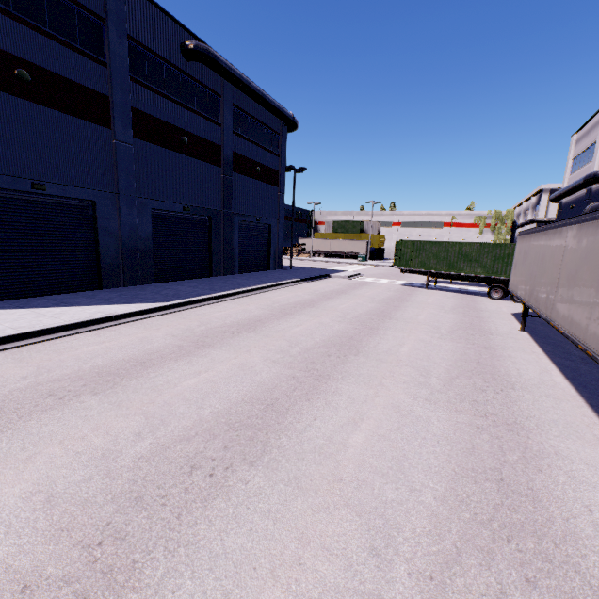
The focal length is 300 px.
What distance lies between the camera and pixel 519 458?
4662 mm

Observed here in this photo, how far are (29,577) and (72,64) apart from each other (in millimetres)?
18193

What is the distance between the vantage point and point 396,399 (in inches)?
246

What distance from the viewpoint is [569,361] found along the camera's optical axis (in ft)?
29.5

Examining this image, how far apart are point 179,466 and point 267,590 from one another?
200 centimetres

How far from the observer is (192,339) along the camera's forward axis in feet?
30.6

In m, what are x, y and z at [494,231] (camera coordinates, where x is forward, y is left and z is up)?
(62.48, -40.40, 14.16)

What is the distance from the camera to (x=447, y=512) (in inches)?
143

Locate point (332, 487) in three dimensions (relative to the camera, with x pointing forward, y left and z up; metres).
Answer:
(3.93, -0.43, -2.45)

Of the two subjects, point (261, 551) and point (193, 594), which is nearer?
point (193, 594)

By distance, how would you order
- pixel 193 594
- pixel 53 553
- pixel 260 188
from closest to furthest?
pixel 193 594, pixel 53 553, pixel 260 188

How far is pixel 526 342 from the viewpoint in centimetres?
1068

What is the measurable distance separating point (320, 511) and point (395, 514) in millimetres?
883

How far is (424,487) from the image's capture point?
13.1ft

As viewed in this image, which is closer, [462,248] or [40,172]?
[40,172]

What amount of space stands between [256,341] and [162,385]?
347 centimetres

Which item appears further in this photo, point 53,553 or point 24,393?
point 24,393

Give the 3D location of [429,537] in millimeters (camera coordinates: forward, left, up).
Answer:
(3317, -1431, -2610)

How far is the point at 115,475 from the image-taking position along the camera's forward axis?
3.96 m

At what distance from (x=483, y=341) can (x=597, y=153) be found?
26.2 metres

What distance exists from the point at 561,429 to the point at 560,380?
2.79m

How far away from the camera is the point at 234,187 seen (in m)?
23.5

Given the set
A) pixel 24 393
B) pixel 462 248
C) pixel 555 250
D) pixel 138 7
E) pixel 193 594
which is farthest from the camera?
pixel 462 248
